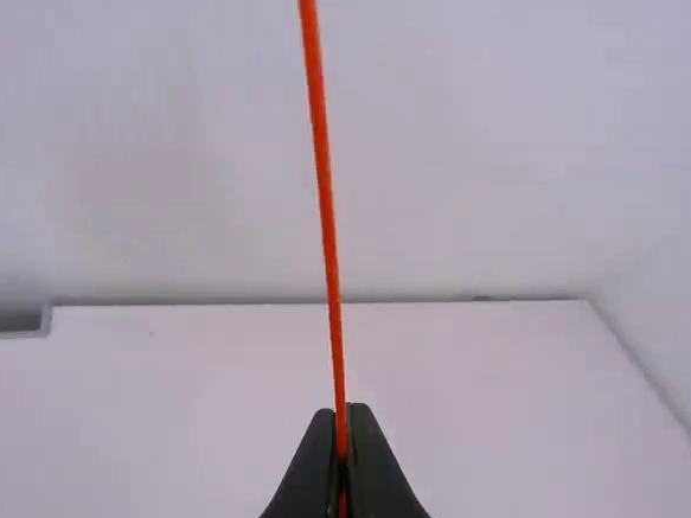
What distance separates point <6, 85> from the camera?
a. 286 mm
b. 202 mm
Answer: a. 286 mm
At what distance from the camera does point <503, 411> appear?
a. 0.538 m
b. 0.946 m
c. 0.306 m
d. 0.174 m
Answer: a. 0.538 m
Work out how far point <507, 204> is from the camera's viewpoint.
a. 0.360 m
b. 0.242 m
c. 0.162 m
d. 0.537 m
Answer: d. 0.537 m
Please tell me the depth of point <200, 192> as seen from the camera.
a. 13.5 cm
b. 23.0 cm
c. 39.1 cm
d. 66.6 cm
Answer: c. 39.1 cm
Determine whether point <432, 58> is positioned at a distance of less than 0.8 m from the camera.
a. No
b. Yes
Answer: b. Yes
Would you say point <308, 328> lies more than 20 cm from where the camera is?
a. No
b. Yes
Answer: b. Yes
